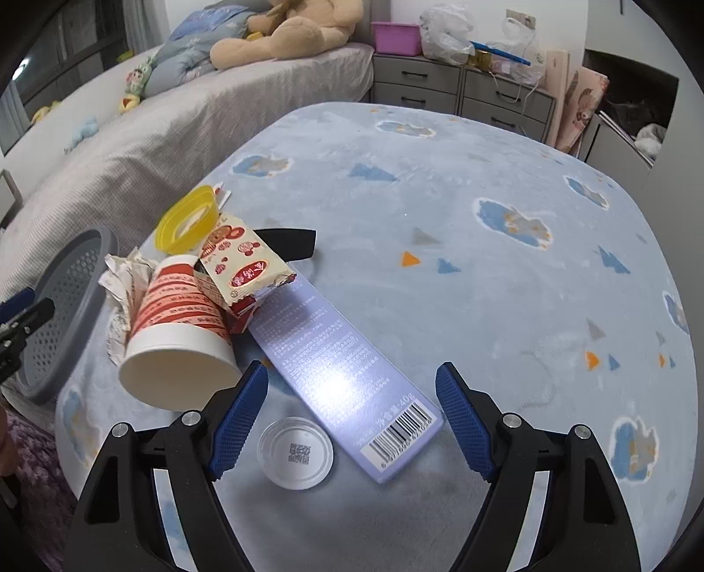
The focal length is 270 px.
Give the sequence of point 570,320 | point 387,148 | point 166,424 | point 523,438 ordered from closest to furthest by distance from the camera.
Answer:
1. point 523,438
2. point 166,424
3. point 570,320
4. point 387,148

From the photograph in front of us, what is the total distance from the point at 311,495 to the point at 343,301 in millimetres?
125

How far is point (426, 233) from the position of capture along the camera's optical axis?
0.22 m

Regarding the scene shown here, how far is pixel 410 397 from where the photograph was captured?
0.12m

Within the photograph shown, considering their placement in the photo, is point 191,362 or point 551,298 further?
point 551,298

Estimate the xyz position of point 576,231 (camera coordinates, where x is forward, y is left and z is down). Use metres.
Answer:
(0.219, -0.249, -0.071)

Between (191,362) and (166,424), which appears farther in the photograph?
(166,424)

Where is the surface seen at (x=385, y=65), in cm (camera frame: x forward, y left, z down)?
(98.6, -16.3, -115.3)

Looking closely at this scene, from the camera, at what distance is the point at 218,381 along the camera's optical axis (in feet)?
0.41

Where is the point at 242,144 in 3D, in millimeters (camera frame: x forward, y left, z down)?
(599, 295, -404)

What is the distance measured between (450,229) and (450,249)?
23 mm

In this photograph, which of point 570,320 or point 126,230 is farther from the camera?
point 126,230

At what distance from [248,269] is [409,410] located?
9.7 cm

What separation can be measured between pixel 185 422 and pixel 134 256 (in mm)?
146

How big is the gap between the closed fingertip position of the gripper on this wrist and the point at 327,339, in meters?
0.02

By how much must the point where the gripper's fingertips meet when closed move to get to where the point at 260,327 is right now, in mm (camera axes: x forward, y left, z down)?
(8, 50, -19)

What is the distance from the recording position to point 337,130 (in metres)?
0.34

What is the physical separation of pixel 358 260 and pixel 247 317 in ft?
0.33

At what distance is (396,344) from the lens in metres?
0.16

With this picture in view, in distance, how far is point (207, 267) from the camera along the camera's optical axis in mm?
120

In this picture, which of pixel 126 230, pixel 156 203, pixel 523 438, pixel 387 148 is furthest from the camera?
pixel 156 203

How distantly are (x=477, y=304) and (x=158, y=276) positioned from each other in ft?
0.69

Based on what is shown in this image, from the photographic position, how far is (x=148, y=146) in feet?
1.20

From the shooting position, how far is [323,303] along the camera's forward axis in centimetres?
14.4

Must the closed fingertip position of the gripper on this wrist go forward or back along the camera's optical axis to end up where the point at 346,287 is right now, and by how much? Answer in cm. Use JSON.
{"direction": "forward", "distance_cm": 6.0}

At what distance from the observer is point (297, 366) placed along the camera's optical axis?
0.13 metres

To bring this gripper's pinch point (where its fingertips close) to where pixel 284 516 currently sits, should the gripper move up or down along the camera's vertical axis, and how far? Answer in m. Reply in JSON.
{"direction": "down", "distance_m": 0.085}
